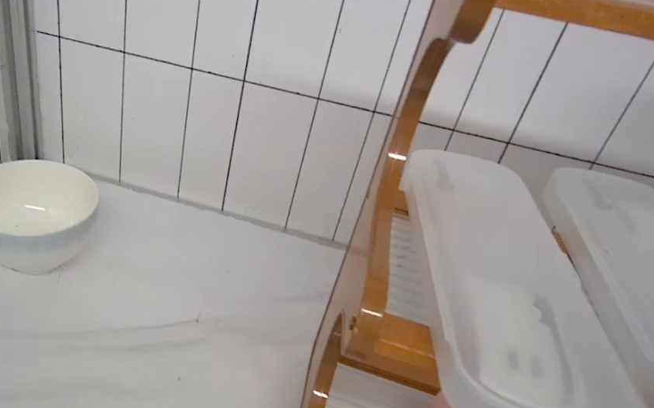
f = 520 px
Input: i need the depth for the spot at pixel [188, 291]
Give it in centimeters.
Output: Roughly 45.5 cm
Input: What's the length of the vector from the spot at pixel [188, 291] to the spot at pixel [423, 338], in centimeters?
Output: Roughly 25.9 cm
Input: How far is the spot at pixel [273, 332] from where the picture was taken, in centimeters?
Output: Roughly 44.8 cm
Input: What depth would a depth sensor at the camera report for the spot at pixel [128, 339], in centimeters?
Output: Roughly 38.7 cm
Input: Tell me if the spot at pixel [412, 116] is nearer to the camera than 54 cm. Write 1 for yes and 0 for no.
Output: 1
Input: Tell me the distance between the spot at pixel [408, 248] and the spot at pixel [273, 332]. Give it in centimeters.
Output: Roughly 17.5 cm
